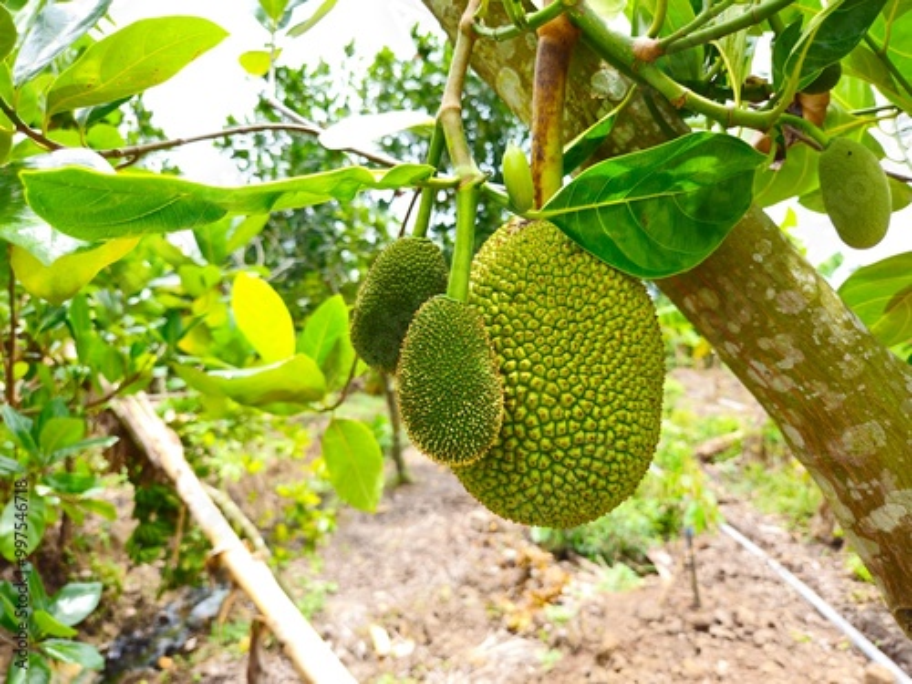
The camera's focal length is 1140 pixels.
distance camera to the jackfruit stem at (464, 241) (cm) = 70
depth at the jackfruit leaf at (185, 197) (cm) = 55
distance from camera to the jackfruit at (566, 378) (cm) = 71
